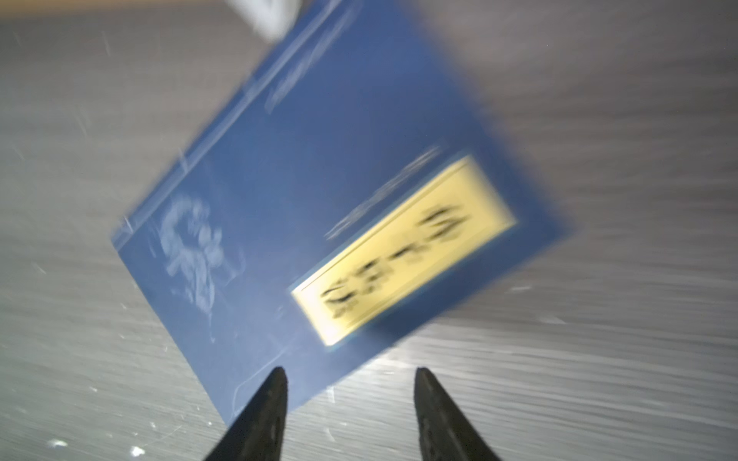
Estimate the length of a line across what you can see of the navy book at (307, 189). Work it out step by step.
True size ~ 12.2 cm
Edges: (241, 86), (402, 337)
Size in pixels = sqrt((402 - 241)**2 + (337 - 86)**2) = 298 px
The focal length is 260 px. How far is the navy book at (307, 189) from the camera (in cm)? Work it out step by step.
Distance = focal length * true size / size in pixels = 260 * 12.2 / 298 = 10.6 cm
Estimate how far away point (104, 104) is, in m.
0.145
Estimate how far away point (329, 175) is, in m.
0.108
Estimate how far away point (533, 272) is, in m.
0.112
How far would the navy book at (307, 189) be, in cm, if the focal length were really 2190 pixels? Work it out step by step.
Distance = focal length * true size / size in pixels = 2190 * 12.2 / 298 = 89.7 cm
